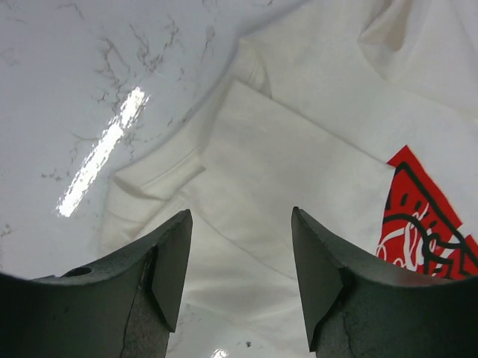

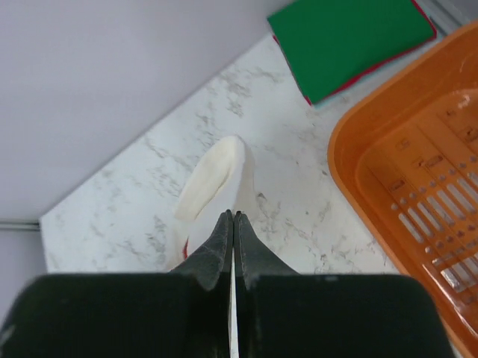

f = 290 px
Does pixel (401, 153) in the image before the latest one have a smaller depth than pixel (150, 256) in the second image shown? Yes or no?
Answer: yes
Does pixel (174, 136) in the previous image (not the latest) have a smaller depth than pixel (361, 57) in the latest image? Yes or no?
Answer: yes
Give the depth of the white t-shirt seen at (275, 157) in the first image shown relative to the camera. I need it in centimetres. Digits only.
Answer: 26
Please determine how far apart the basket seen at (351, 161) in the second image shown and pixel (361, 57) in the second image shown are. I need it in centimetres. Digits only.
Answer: 19
